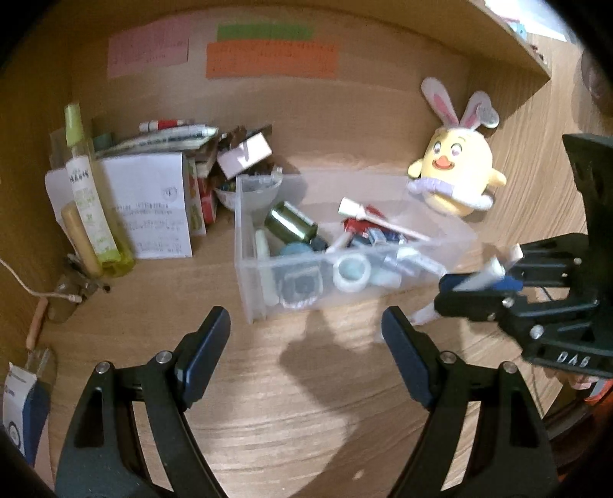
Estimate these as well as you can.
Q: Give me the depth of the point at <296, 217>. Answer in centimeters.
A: Roughly 26.3 centimeters.
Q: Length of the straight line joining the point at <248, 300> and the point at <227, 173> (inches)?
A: Roughly 7.6 inches.
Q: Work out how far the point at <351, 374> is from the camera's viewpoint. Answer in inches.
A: Roughly 6.9 inches.
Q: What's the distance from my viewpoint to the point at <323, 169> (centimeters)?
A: Roughly 41.9 centimeters.
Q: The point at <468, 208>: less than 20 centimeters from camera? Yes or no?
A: No.
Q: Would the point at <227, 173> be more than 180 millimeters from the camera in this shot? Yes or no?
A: Yes.
